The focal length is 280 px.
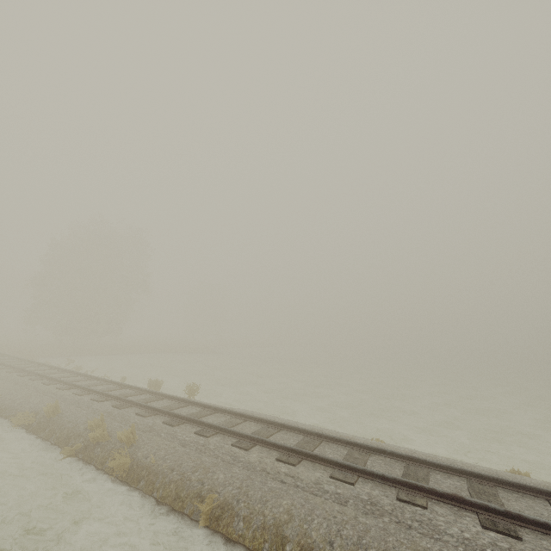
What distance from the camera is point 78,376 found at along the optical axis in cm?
1527

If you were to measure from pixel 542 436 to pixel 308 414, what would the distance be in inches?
486

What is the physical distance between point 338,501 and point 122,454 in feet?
17.8

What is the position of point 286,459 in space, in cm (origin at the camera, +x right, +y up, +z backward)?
(27, -466, -699)

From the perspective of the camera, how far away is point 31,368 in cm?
1650

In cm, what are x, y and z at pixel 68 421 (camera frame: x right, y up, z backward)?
(-698, -492, -929)

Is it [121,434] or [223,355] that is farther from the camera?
[223,355]

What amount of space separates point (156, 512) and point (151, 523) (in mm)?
180

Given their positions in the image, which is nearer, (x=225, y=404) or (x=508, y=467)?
(x=508, y=467)

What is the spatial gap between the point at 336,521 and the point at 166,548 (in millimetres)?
3485

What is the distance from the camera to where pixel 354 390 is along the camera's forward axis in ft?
75.8

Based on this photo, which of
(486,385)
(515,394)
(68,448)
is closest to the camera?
(68,448)

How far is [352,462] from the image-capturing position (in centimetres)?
705

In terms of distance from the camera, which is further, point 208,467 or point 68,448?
point 68,448

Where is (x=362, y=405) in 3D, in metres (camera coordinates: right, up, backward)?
(5.78, -8.71, -18.39)

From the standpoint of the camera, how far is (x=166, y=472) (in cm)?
670

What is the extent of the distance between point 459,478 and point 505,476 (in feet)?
5.82

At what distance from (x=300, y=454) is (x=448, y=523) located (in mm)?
3301

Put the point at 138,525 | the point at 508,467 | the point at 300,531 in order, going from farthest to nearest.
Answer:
the point at 508,467 → the point at 138,525 → the point at 300,531

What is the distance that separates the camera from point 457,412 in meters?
18.3
